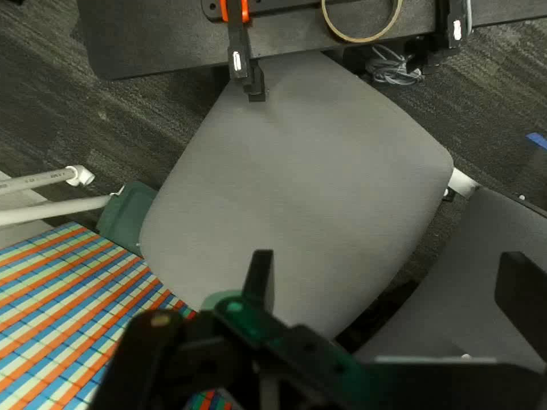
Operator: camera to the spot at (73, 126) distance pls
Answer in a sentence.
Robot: The depth is 146.9 cm.
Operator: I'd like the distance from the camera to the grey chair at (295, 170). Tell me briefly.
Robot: 74.6 cm from the camera.
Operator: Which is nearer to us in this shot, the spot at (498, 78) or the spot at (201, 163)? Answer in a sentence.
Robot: It looks like the spot at (201, 163) is nearer.
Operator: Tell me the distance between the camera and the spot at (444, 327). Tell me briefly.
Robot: 58.4 cm.
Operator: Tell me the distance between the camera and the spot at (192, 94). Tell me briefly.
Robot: Depth: 138.7 cm.
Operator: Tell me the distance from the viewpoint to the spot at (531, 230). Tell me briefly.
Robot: 50.7 cm from the camera.
